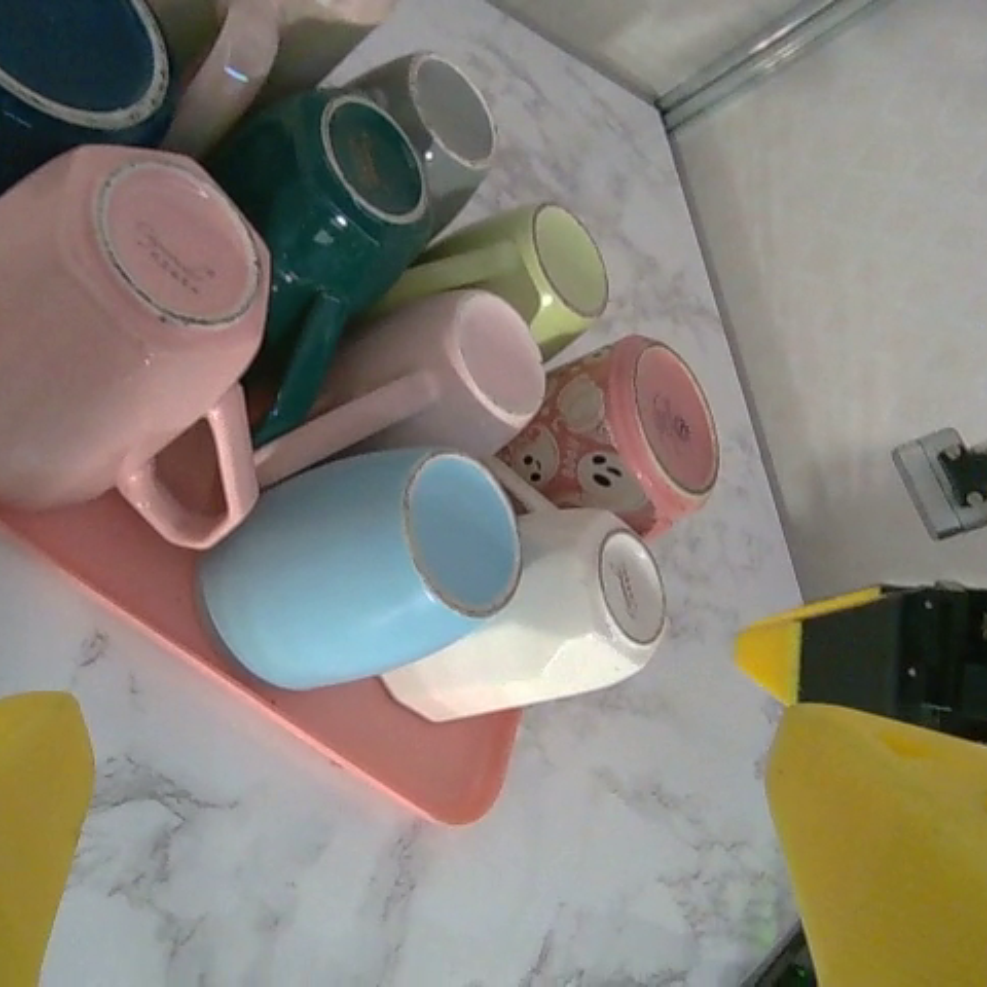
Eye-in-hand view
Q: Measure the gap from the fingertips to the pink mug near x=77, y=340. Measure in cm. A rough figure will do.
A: 15
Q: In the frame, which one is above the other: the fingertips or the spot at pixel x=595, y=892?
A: the fingertips
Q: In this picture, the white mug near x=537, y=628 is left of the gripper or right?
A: right
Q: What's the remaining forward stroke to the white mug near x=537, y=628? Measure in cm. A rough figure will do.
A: 17
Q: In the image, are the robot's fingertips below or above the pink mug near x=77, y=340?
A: below
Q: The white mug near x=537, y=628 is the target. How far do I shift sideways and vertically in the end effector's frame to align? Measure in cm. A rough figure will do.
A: 4 to the right / 12 down
